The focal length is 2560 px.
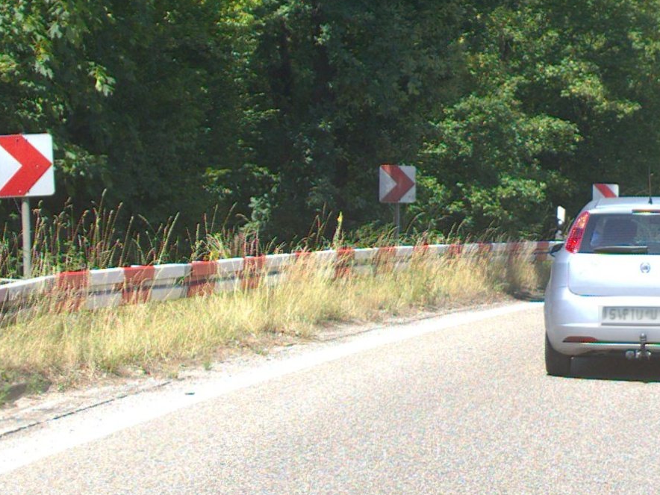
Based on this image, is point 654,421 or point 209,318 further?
point 209,318

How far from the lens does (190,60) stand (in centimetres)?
3013

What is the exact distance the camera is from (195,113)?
3041 centimetres

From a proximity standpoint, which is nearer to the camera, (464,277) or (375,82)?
(464,277)

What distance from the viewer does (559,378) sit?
1948 centimetres

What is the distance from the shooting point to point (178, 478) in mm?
12622

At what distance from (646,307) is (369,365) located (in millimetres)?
2400

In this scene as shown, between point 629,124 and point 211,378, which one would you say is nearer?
point 211,378

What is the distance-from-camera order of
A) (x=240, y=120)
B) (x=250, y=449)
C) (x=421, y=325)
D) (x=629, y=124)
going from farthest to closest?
1. (x=629, y=124)
2. (x=240, y=120)
3. (x=421, y=325)
4. (x=250, y=449)

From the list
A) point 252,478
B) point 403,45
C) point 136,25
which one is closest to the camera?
point 252,478

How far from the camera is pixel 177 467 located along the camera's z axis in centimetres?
1291

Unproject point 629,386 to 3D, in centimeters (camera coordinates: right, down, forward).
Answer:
(221, 102, 1885)

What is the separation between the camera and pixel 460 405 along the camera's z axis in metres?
17.0

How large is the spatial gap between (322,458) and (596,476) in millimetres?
1480

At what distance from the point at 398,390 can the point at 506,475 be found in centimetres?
502

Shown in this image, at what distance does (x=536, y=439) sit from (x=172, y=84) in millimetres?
15382

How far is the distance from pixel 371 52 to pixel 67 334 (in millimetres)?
17692

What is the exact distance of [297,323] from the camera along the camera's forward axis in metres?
23.9

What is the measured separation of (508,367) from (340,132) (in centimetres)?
1547

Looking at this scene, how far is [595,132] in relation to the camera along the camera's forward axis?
68.5 meters

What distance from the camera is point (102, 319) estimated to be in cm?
1870

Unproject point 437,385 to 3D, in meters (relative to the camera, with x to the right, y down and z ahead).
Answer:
(0.78, 0.99, 18.45)

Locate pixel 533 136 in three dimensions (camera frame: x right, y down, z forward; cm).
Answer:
(443, -241, 5562)
